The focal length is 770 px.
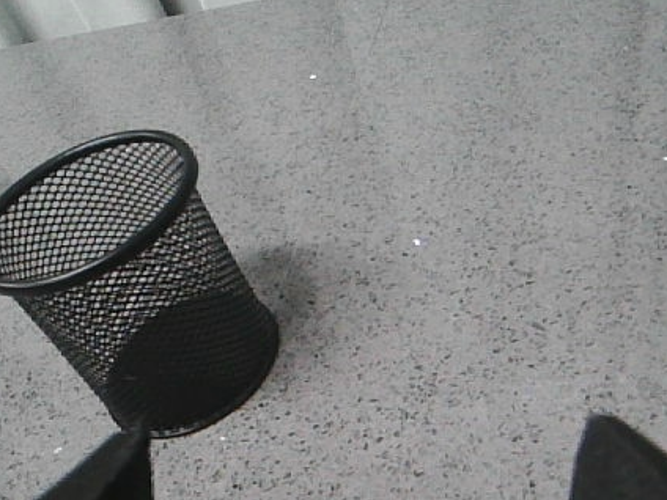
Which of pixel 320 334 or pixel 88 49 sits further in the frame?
pixel 88 49

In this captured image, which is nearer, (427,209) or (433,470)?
(433,470)

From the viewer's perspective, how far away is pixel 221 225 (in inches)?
16.83

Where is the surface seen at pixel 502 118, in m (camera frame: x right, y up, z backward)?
(0.093, 0.072, -0.420)

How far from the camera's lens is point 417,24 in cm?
53.2

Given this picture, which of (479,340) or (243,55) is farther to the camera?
(243,55)

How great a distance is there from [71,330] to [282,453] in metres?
0.091

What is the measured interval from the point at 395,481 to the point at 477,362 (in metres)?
0.059

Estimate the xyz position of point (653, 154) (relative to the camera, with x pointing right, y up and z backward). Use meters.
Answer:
(0.151, 0.045, -0.359)

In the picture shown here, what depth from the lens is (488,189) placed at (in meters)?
0.379

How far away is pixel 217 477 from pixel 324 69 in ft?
1.017

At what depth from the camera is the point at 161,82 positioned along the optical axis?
0.587 metres

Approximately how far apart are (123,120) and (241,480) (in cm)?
33.9

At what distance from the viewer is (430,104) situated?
1.484 feet

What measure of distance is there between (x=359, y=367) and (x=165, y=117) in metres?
0.293

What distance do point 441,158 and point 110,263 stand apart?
20.4 cm

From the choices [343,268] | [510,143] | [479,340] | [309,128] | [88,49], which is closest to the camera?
[479,340]

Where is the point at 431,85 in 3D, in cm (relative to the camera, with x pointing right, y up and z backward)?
(6.0, 10.0, -46.8)

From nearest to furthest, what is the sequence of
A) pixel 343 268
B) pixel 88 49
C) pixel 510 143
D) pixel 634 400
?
pixel 634 400 → pixel 343 268 → pixel 510 143 → pixel 88 49

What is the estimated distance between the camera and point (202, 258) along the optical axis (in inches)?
11.59

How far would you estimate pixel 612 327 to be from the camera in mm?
293

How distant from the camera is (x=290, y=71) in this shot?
539mm

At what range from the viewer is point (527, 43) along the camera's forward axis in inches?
18.47
